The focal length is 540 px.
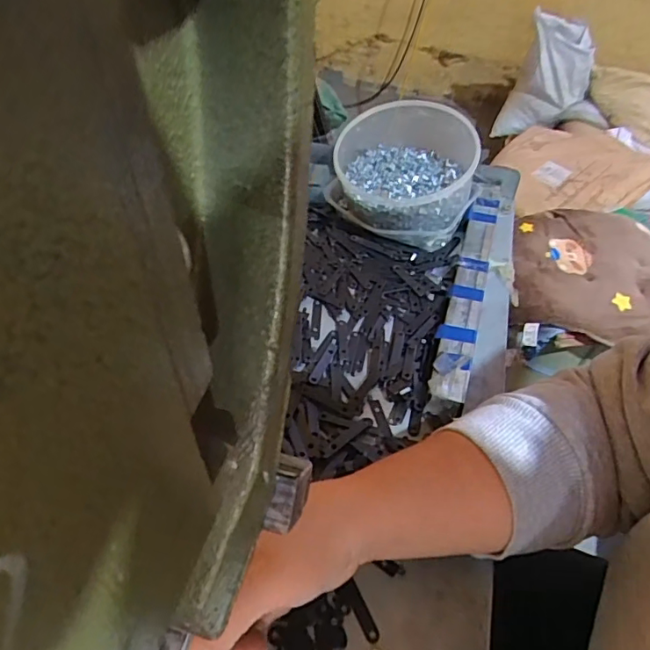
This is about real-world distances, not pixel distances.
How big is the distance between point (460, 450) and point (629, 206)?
5.960 ft

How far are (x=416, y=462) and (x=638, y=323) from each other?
77.0cm

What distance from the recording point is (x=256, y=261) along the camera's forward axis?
151 mm

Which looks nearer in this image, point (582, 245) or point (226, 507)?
point (226, 507)

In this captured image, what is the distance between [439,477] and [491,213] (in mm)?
377

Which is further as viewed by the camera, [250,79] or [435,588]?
[435,588]

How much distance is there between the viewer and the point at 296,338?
0.483 meters

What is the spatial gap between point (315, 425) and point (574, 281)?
2.449 feet

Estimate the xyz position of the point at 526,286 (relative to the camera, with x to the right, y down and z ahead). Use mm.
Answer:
(366, -69, 978)

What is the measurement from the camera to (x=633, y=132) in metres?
1.942

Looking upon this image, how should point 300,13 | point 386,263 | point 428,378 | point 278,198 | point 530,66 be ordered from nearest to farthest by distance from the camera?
1. point 300,13
2. point 278,198
3. point 428,378
4. point 386,263
5. point 530,66

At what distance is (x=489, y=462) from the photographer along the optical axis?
0.318 metres

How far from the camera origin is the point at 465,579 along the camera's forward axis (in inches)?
13.68

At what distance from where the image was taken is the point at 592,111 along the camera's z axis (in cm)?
213.2

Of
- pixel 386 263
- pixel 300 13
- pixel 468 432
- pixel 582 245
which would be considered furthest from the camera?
pixel 582 245

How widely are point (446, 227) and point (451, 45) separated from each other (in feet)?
7.541

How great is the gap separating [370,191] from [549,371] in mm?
649

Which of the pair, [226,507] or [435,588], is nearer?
[226,507]

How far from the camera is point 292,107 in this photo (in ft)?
0.435

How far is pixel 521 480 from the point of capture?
317 millimetres

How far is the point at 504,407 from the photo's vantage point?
0.359 meters

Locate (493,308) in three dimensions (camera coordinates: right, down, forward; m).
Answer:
(0.163, -0.016, 0.522)

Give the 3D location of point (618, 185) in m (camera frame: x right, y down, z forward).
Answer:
(0.977, -0.463, 1.790)
